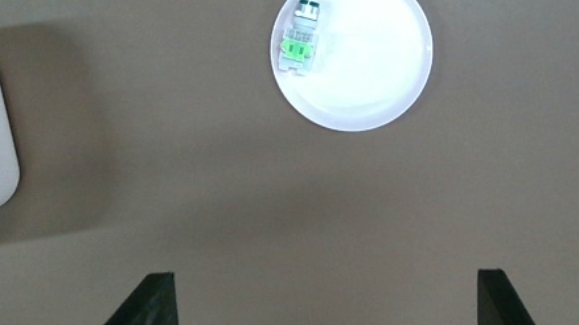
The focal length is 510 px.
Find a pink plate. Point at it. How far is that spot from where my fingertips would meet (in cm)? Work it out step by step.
Where the fingertips would meet: pixel (327, 280), depth ≈ 16.4 cm
Pink plate: pixel (372, 86), depth ≈ 59.5 cm
Forward = object depth - fingertip depth = 59.5 - 16.4 = 43.1 cm
Right of the fingertips ≈ 2.3 cm
Down from the fingertips ≈ -6.9 cm
Straight-line distance = √(forward² + right² + down²) = √(43.1² + 2.3² + (-6.9)²) = 43.7 cm
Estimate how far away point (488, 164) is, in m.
0.606
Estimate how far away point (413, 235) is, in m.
0.616
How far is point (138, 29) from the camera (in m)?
0.600
